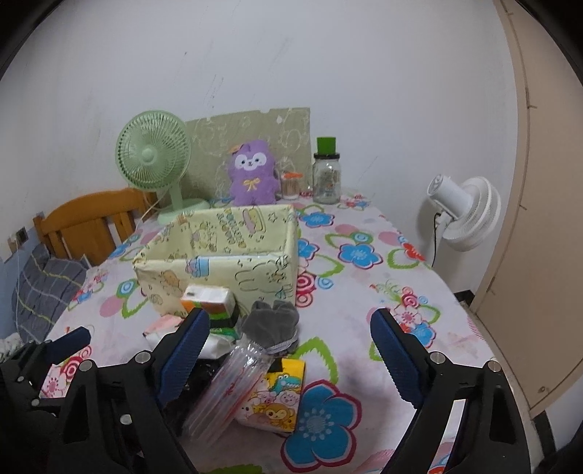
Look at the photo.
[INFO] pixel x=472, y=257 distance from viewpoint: 924 mm
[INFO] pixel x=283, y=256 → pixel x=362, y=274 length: 175 mm
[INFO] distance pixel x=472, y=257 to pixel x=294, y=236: 1177 mm
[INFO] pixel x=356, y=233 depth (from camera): 455 mm
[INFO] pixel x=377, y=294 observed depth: 296 mm
